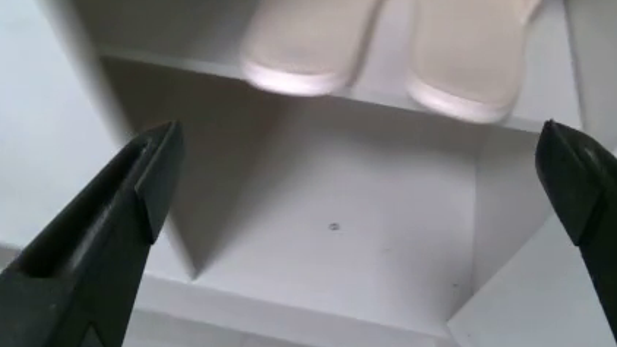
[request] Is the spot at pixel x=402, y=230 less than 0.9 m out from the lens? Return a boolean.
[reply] True
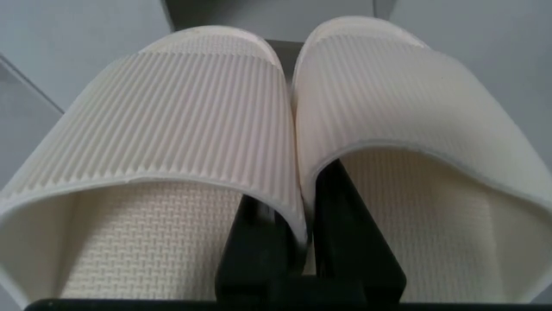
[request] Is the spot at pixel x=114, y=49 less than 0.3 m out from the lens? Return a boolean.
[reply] False
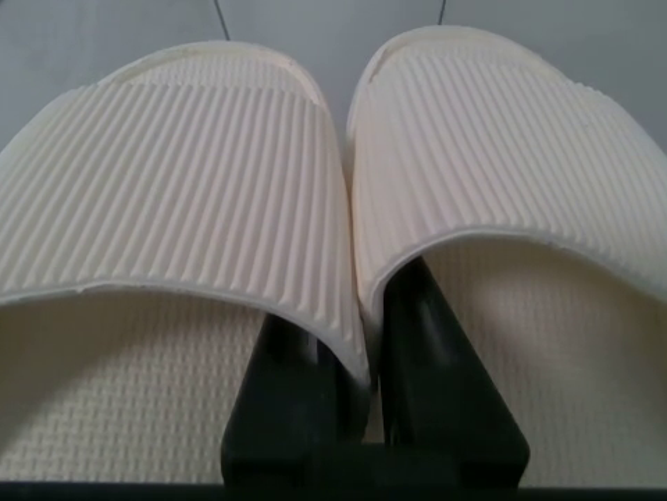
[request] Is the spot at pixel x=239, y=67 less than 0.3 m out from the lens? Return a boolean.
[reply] True
